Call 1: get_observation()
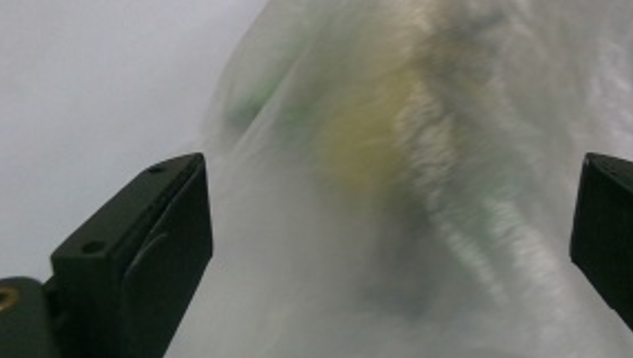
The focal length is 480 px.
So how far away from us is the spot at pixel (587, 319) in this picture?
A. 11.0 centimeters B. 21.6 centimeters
B. 21.6 centimeters
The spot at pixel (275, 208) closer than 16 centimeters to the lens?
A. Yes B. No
B. No
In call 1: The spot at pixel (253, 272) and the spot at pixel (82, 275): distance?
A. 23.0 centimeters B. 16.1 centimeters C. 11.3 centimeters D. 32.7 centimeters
B. 16.1 centimeters
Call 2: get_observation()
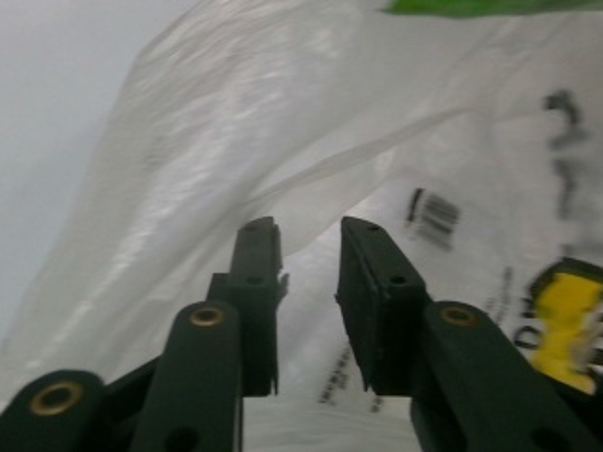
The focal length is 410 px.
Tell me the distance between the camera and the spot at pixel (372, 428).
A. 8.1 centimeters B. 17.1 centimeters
B. 17.1 centimeters
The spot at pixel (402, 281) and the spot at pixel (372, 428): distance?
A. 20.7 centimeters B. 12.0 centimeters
B. 12.0 centimeters
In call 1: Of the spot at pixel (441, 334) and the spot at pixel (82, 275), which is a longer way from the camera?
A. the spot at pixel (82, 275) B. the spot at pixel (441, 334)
B. the spot at pixel (441, 334)
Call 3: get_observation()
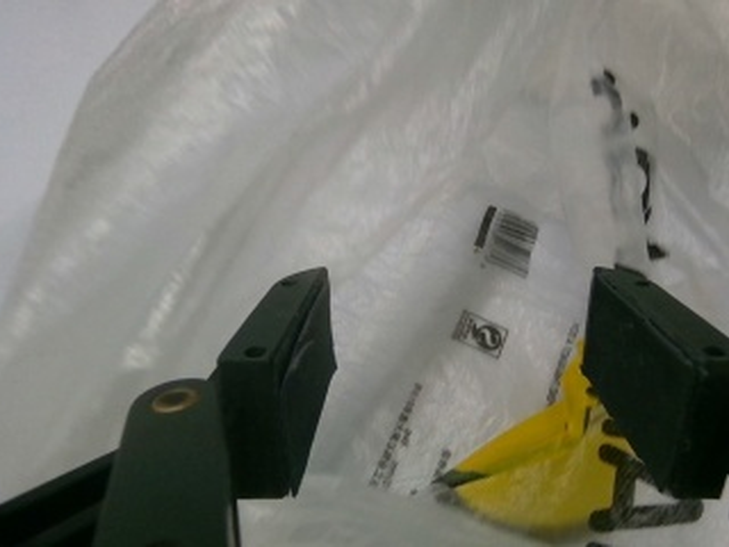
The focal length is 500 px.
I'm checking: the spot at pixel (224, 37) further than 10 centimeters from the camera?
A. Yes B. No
A. Yes
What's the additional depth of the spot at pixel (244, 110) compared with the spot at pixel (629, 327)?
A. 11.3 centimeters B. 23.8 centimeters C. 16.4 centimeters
C. 16.4 centimeters
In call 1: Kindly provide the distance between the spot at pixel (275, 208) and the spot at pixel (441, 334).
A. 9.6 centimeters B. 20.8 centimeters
A. 9.6 centimeters
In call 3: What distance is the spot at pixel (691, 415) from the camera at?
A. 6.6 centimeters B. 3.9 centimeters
A. 6.6 centimeters
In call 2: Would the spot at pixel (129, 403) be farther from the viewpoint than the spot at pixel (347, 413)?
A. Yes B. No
B. No
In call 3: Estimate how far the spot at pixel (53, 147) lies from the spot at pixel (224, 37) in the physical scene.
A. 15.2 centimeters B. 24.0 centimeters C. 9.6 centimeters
C. 9.6 centimeters
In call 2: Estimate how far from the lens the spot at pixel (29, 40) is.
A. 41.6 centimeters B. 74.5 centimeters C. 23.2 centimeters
C. 23.2 centimeters
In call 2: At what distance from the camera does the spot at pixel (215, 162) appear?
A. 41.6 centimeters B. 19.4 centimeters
B. 19.4 centimeters
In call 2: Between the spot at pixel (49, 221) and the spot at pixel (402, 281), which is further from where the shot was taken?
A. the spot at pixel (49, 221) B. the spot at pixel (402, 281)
A. the spot at pixel (49, 221)
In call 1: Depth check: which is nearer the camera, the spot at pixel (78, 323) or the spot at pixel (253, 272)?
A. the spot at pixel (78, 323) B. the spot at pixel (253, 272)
A. the spot at pixel (78, 323)
